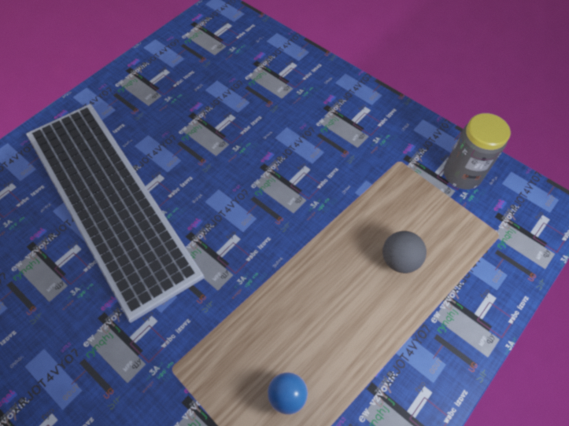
**Out of pixel 405,361 and pixel 521,144, which one is the farther away?**
pixel 521,144

**Could you work out the distance between the keyboard @ 114,212 and the jar @ 476,151 in m?**
0.596 m

**Compute the depth of the keyboard @ 114,212 in camera coordinates. Measure in m.**
0.804 m

**Pixel 48,170 and pixel 405,361: distance in m?**
0.679 m

**Give the depth of the jar @ 476,151 relative to the camera. Measure in m.**
0.764 m

